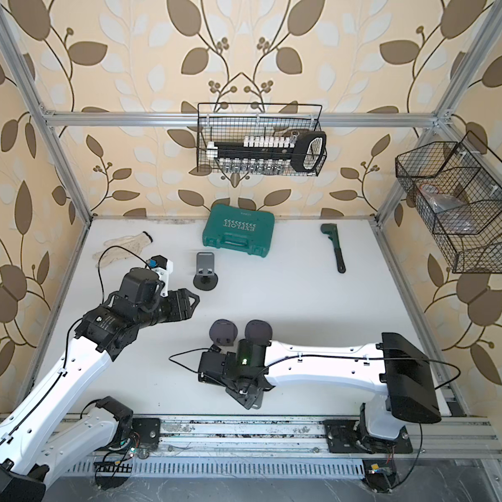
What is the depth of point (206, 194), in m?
1.179
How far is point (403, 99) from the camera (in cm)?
89.9
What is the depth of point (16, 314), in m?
0.853
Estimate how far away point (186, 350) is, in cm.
68.9
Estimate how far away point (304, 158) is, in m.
0.868
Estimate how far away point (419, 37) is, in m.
0.782
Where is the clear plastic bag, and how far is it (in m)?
(452, 215), 0.715 m
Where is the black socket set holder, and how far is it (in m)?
(265, 154), 0.860 m
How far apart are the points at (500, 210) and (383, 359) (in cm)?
54.5
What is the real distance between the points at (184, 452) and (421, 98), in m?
1.157
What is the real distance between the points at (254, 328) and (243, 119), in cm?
62.5
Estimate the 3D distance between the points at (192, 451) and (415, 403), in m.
0.537
